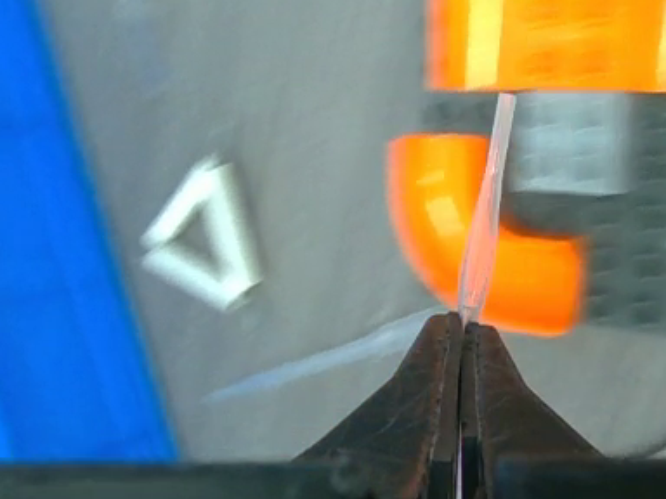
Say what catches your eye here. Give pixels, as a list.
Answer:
- thin clear rod (486, 198)
- wire triangle (205, 236)

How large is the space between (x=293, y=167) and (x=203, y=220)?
63 millimetres

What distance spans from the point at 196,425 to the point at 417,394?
319 millimetres

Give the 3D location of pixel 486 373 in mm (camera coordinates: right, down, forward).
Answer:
(23, 18, 108)

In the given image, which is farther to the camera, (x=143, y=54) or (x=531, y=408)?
(x=143, y=54)

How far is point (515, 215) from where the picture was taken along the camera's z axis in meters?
0.256

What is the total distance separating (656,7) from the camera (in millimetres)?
206

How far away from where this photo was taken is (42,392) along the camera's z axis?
360 mm

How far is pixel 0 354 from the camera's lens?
351mm

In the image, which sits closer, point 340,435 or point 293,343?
point 340,435

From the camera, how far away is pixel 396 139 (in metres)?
0.302

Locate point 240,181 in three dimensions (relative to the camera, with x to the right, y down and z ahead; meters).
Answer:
(-0.041, -0.031, 0.358)

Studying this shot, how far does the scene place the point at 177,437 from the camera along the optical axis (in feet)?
1.343

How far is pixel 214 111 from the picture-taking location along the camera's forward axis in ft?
1.184

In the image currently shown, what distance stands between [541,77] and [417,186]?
6.0 cm

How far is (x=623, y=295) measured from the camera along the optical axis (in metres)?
0.241

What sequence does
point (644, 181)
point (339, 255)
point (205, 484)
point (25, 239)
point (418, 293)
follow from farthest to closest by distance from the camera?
1. point (25, 239)
2. point (339, 255)
3. point (418, 293)
4. point (644, 181)
5. point (205, 484)

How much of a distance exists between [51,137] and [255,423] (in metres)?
0.173
